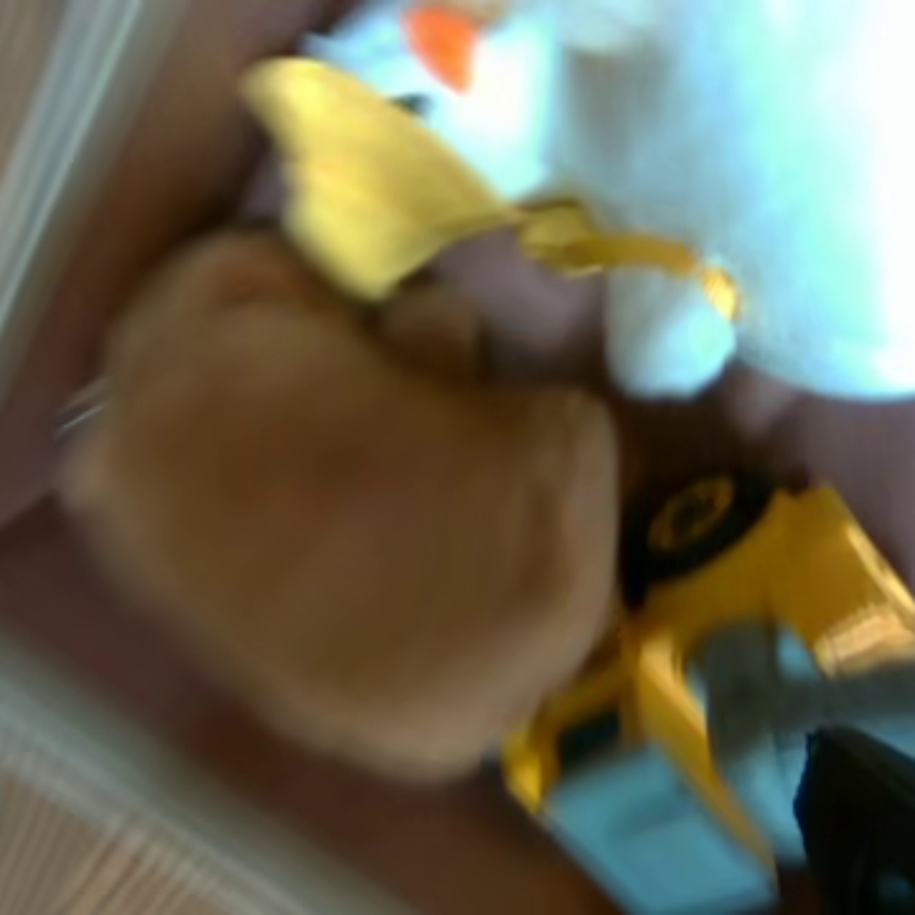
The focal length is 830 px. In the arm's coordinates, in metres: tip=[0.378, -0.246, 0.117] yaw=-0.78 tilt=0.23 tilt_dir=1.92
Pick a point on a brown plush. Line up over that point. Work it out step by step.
Brown plush: at (344, 504)
Spot straight below the gripper: (454, 576)
Error right in the picture ≈ -0.018 m
Error up in the picture ≈ 0.012 m
Picture right, in the arm's axes = (cos(yaw), sin(yaw)) = (cos(-0.78), sin(-0.78)) = (0.711, -0.703)
Picture up, in the arm's axes = (-sin(yaw), cos(yaw)) = (0.703, 0.711)
Move = error right · picture right + error up · picture up = -0.018 · (0.711, -0.703) + 0.012 · (0.703, 0.711) = (-0.004, 0.021) m
Goal = tip + move = (0.378, -0.246) + (-0.004, 0.021) = (0.374, -0.225) m
Distance to move = √((-0.004)² + 0.021²) = 0.021 m
Already lined up (within 0.02 m)? 0.021 ≥ 0.02, so no
